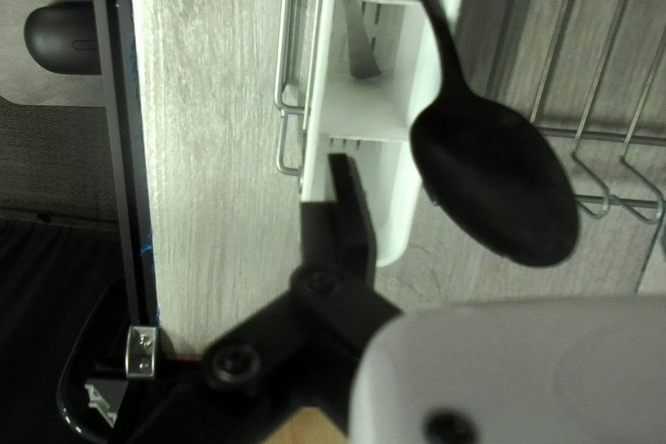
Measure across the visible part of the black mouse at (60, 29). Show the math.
True span ≈ 6.3 cm
Edge pixels: (58, 3), (64, 74)
Span in pixels = √((64 − 58)² + (74 − 3)²) = 71 px
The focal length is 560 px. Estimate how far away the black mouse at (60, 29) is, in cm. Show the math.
Depth = focal length × true span ÷ span in pixels = 560 × 6.3 ÷ 71 = 49.7 cm
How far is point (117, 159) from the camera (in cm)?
32.6
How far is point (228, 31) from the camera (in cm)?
29.0
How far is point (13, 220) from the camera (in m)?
1.335
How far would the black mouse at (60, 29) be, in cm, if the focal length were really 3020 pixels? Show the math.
Depth = focal length × true span ÷ span in pixels = 3020 × 6.3 ÷ 71 = 268.0 cm
